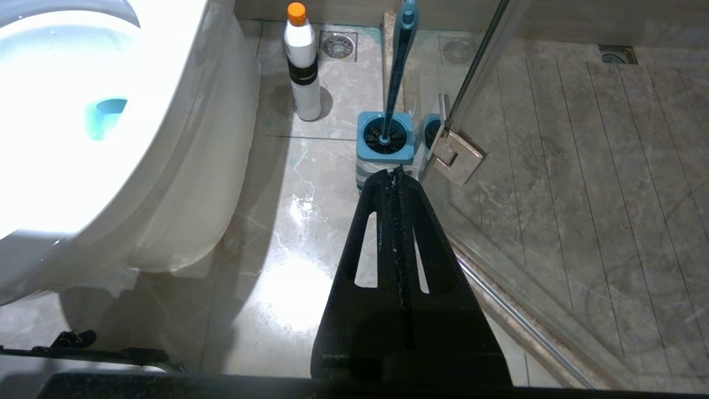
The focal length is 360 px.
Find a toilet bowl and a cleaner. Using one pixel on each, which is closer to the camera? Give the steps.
Toilet bowl: at (90, 86), depth ≈ 56.5 cm
Cleaner: at (299, 36), depth ≈ 64.7 cm
Depths: 56.5 < 64.7
Answer: toilet bowl
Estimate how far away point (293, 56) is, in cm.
67.1
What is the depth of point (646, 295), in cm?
48.4
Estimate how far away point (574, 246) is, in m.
0.487
